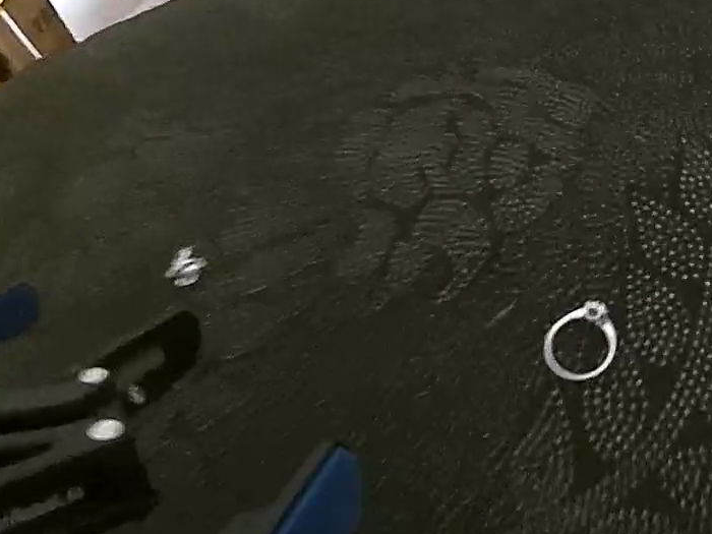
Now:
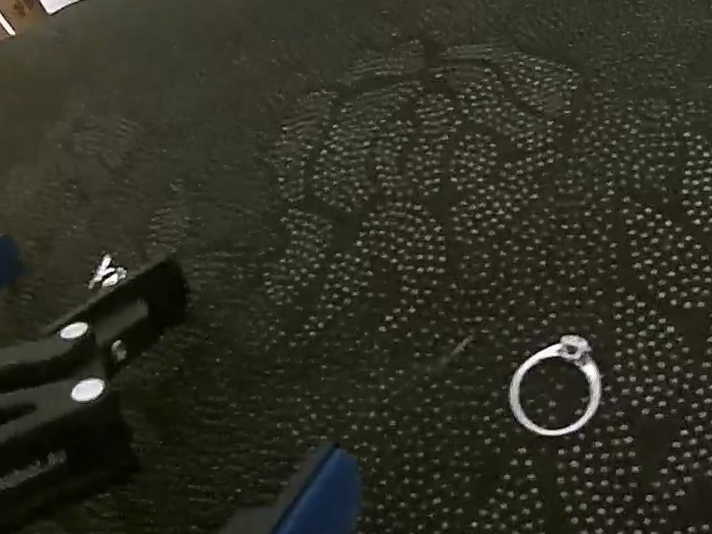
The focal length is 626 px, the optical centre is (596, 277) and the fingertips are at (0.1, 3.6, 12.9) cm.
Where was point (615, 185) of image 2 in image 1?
[626, 183]
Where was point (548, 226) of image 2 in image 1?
[571, 216]
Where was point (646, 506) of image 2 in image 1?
[654, 433]
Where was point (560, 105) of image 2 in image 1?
[579, 118]
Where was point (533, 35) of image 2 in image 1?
[555, 60]
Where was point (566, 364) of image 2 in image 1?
[589, 324]
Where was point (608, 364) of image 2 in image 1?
[622, 324]
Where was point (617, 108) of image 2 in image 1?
[627, 120]
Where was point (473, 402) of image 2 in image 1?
[514, 355]
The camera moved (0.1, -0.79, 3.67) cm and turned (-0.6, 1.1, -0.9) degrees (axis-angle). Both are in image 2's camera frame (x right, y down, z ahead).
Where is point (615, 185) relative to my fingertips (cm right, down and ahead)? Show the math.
Match in image 1: (626, 183)
Lens distortion: small
Without the rotation = (626, 183) rotated by (0.6, -1.1, 0.9) degrees = (616, 177)
Shift in y = 177 - 185 = -8 px, too small to triangulate
Estimated depth ≈ 15.8 cm
Right of the camera = (x - centre x) · depth / focal length = (615 - 596) · 15.8 / 626 = 0.5 cm
Down from the camera = (y - centre y) · depth / focal length = (185 - 277) · 15.8 / 626 = -2.3 cm
From the fingertips = (right, down, depth) - fingertips = (0.5, -2.3, 15.8) - (0.1, 3.6, 12.9) = (0.4, -5.9, 2.9) cm
Would the fingertips close on that exact spot? no
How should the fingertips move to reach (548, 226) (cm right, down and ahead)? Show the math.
Match in image 1: (571, 216)
Lens distortion: small
Without the rotation = (571, 216) rotated by (0.6, -1.1, 0.9) degrees = (560, 209)
Shift in y = 209 - 226 = -17 px
Pixels from centre = 209 - 277 = -68 px
Depth = (focal length · move down - pixels from centre · move ahead) / shift = (626 · (-0.79) - (-68) · 3.67) / (-17) = (-494.54 - (-249.56)) / (-17) = -244.98 / (-17) = 14.4 cm
Right of the camera = (x - centre x) · depth / focal length = (548 - 596) · 14.4 / 626 = -1.1 cm
Down from the camera = (y - centre y) · depth / focal length = (226 - 277) · 14.4 / 626 = -1.2 cm
From the fingertips = (right, down, depth) - fingertips = (-1.1, -1.2, 14.4) - (0.1, 3.6, 12.9) = (-1.2, -4.8, 1.5) cm
Would the fingertips close on that exact spot? no
